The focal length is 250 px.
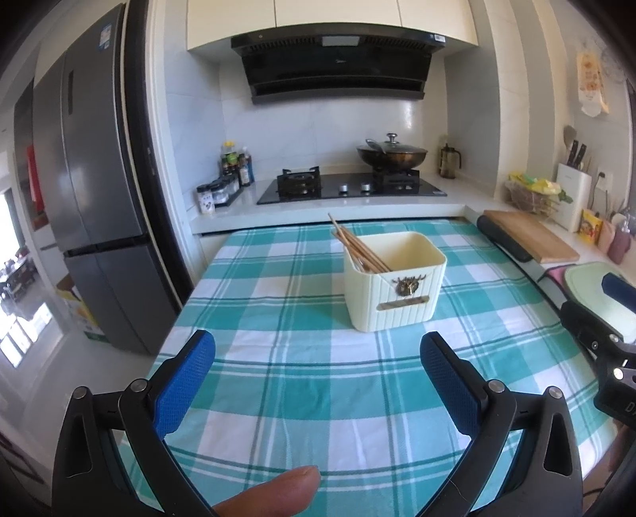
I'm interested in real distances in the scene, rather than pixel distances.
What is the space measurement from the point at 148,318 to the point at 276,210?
87.4 cm

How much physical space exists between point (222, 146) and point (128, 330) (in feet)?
3.840

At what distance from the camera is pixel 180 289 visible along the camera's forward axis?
0.909 metres

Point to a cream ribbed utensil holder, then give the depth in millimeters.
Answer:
[394,282], 362 millimeters

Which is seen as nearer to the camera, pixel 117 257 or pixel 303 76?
pixel 117 257

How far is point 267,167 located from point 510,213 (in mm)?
1198

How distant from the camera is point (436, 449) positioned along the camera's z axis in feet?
0.717

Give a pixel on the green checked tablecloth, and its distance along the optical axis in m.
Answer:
(302, 382), 0.343 m

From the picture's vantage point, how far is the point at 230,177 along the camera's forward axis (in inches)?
39.41

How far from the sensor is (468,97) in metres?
0.836

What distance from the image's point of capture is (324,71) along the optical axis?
890mm

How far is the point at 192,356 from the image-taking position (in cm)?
8.8

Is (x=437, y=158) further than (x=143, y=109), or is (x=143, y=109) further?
(x=437, y=158)

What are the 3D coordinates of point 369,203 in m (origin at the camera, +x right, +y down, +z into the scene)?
(0.183, -0.207, 0.822)

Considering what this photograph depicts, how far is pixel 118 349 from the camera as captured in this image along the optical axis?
1242 millimetres

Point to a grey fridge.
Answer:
(95, 199)

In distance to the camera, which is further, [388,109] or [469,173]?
[388,109]

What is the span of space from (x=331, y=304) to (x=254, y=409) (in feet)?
0.846

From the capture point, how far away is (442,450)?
0.216m

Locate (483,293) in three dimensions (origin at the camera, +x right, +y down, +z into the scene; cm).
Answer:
(37.8, 6.8, 46.2)
